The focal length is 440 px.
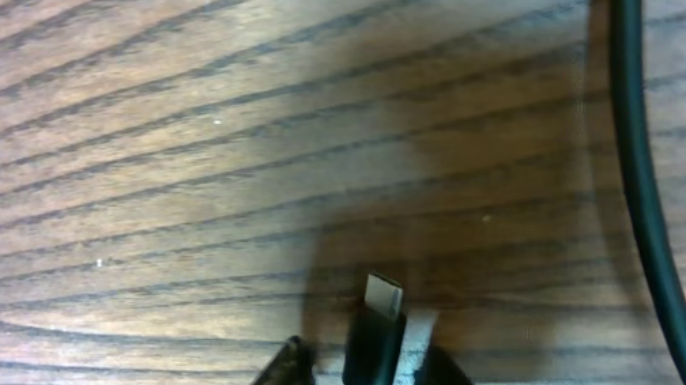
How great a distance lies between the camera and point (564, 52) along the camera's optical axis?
0.07 m

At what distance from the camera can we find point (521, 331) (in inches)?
3.43

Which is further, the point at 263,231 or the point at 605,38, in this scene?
the point at 263,231

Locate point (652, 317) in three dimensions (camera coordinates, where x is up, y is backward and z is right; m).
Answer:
(-0.024, -0.080, 0.059)

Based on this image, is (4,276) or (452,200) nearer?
(452,200)

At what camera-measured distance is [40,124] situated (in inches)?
4.17

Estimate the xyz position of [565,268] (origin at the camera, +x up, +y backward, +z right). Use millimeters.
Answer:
(-15, -82, 43)

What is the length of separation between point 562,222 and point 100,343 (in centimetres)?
11.8

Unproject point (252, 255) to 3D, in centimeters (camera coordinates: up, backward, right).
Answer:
(-1.4, -10.0, -2.0)

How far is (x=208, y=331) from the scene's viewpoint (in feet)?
0.36

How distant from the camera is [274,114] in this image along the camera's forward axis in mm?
90

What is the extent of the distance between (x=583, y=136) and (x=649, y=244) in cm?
2.2

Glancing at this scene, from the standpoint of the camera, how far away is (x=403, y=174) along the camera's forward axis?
0.09m

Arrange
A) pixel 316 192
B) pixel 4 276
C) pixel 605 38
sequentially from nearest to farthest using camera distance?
pixel 605 38
pixel 316 192
pixel 4 276

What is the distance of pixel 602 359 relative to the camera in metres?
0.08

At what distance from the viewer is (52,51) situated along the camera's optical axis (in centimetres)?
10.0

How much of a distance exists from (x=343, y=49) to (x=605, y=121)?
0.05 m

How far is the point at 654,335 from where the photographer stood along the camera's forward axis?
0.08m

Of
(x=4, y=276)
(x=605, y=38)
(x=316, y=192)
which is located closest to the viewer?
(x=605, y=38)

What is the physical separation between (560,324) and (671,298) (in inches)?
0.81

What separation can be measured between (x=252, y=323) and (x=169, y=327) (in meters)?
0.02

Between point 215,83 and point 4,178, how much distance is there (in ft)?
0.21

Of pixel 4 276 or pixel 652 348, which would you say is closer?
pixel 652 348
